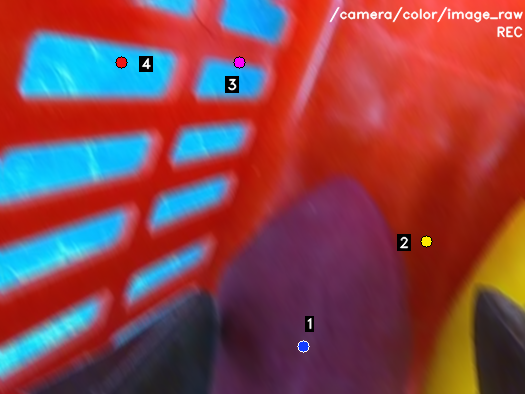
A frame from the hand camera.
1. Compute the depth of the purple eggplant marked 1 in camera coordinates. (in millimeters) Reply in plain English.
The depth of the purple eggplant marked 1 is 146mm.
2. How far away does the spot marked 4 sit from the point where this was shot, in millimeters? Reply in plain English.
The camera is separated from the spot marked 4 by 106mm.
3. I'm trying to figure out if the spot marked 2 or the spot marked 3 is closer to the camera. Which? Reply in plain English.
Weighing the spot marked 2 against the spot marked 3 for camera distance, the nearer is the spot marked 3.
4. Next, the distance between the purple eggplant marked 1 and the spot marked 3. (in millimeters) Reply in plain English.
The straight-line distance between the purple eggplant marked 1 and the spot marked 3 is 65mm.
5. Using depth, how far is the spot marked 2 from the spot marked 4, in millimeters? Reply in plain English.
The spot marked 2 and the spot marked 4 sit about 104mm from each other.
